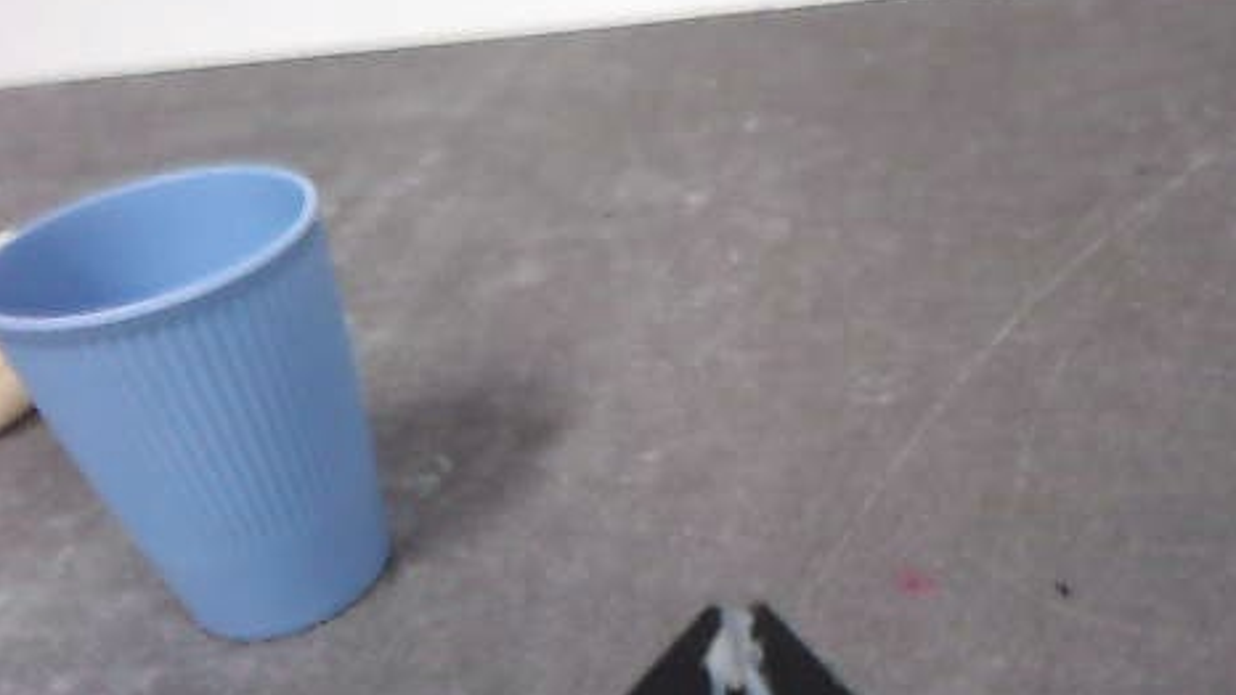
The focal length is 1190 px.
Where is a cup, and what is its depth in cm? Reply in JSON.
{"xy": [197, 396], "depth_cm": 26.6}
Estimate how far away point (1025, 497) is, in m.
0.327
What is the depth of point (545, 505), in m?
0.356
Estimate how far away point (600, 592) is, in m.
0.320
